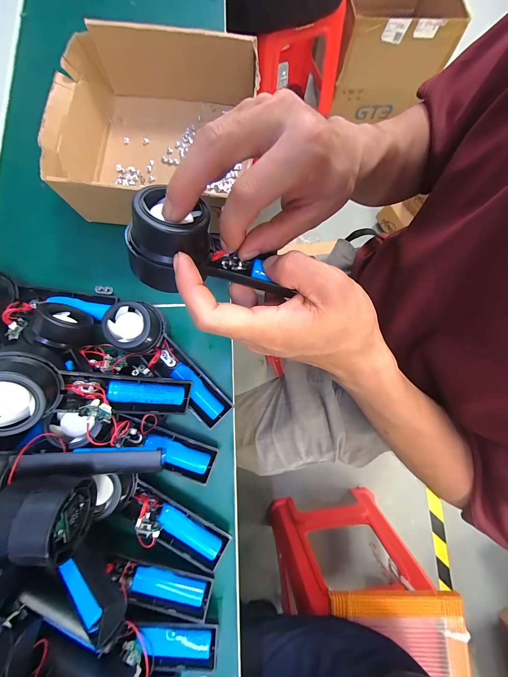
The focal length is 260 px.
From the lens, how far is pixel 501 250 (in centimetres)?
18.3

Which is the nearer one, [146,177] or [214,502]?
[214,502]

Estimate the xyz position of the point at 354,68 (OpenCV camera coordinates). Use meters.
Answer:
(0.332, -0.889, 0.870)

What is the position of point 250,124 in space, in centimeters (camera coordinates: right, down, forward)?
(-0.2, -11.4, 14.1)

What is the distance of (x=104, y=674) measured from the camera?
0.637 feet

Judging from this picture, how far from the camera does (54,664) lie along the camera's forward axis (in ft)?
0.639

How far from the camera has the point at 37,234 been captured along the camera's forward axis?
12.86 inches

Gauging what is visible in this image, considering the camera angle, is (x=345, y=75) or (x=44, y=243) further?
(x=345, y=75)

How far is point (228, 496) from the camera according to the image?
0.953 feet

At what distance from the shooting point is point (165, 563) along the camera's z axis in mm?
253

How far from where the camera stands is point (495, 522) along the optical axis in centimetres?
22.1

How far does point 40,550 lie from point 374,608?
1.895ft

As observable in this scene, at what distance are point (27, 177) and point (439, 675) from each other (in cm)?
102.1

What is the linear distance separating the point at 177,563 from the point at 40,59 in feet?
2.159

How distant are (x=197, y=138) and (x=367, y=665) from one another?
66.9 cm

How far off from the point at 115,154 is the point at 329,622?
79.6cm

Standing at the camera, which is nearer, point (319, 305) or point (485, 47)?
point (319, 305)

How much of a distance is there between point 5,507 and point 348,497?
3.158 feet

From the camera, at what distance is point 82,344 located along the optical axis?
0.869 ft

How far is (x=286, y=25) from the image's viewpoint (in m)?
0.696

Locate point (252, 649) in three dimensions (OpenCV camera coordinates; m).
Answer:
(-0.003, 0.493, 0.419)

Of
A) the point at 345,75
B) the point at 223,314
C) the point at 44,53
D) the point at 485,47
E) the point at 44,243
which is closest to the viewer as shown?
the point at 223,314

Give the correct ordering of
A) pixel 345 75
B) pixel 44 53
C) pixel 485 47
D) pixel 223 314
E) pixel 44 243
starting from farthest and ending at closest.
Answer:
pixel 345 75, pixel 44 53, pixel 44 243, pixel 485 47, pixel 223 314
